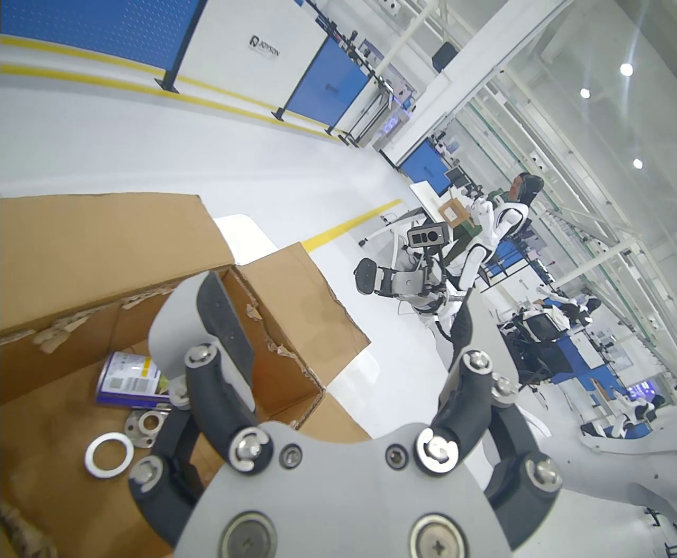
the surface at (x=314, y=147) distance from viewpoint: 11.3ft.
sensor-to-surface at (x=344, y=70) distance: 10.2ft.
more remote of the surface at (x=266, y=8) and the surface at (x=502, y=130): The surface at (x=502, y=130).
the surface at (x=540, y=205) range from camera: 21.2ft.
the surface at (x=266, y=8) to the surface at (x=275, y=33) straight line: 0.8ft.
